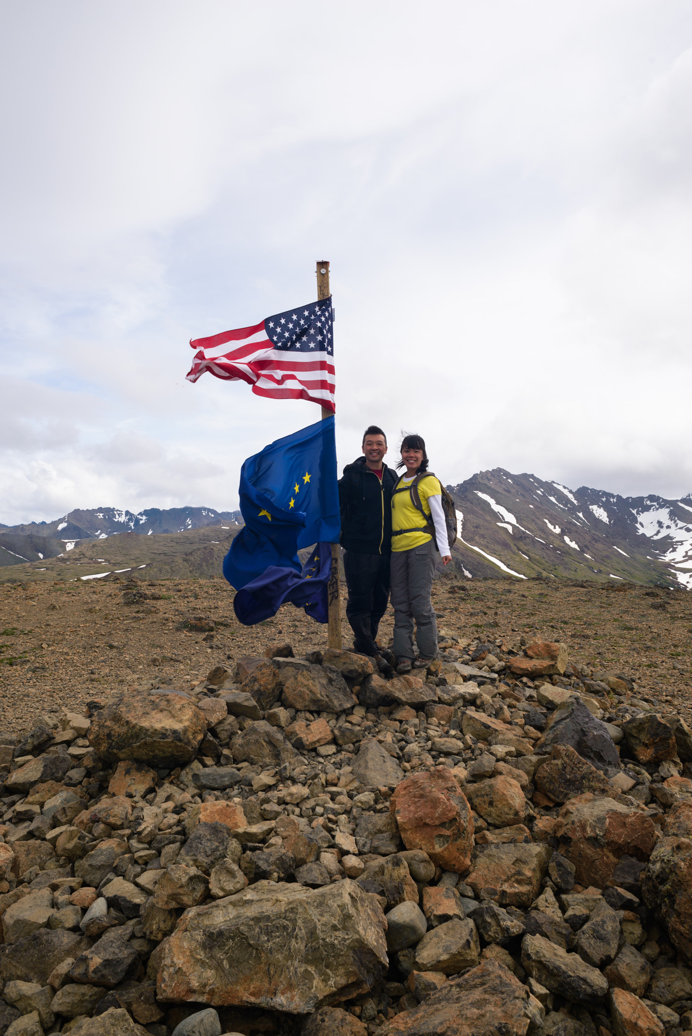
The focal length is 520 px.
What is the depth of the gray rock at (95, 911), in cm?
458.6
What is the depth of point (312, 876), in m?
4.820
